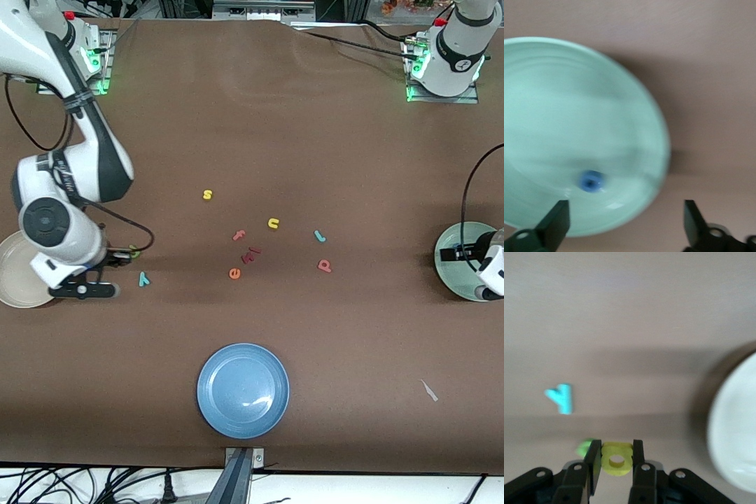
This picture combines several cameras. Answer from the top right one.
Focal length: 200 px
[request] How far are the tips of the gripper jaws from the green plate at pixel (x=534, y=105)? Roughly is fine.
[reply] 0.12 m.
